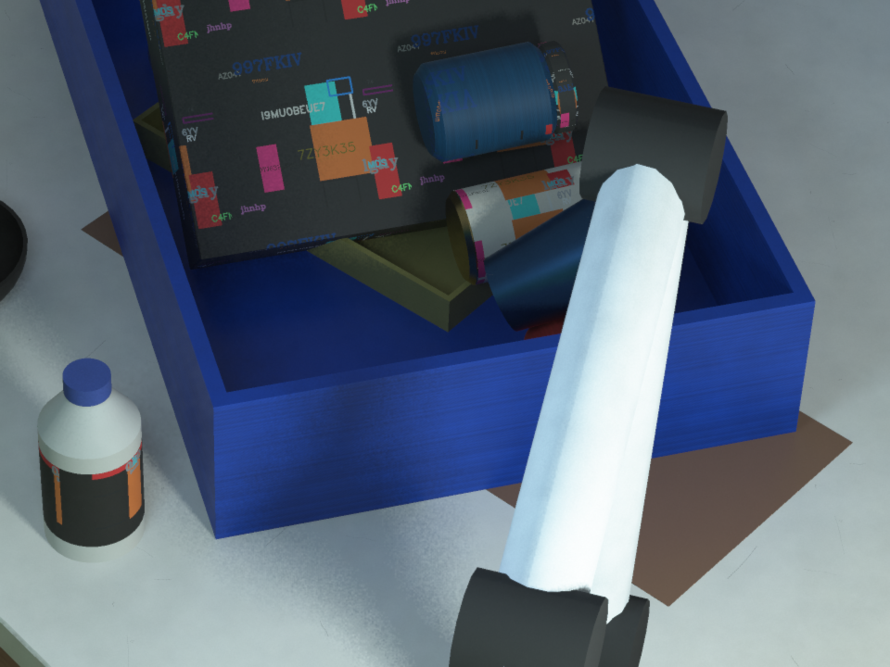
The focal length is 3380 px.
| distance between the jar at (x=494, y=99) and the bottle at (x=91, y=467) | 0.40 m |
| sensor-to-jar at (x=494, y=99) distance | 2.29 m |
| the bottle at (x=91, y=467) depth estimate | 2.10 m |
| point (x=624, y=438) camera range | 1.68 m |
| point (x=803, y=203) range from camera | 2.44 m |
| depth to point (x=403, y=481) | 2.19 m |
| point (x=355, y=460) camera distance | 2.17 m |
| true distance point (x=172, y=244) to point (x=624, y=438) | 0.60 m |
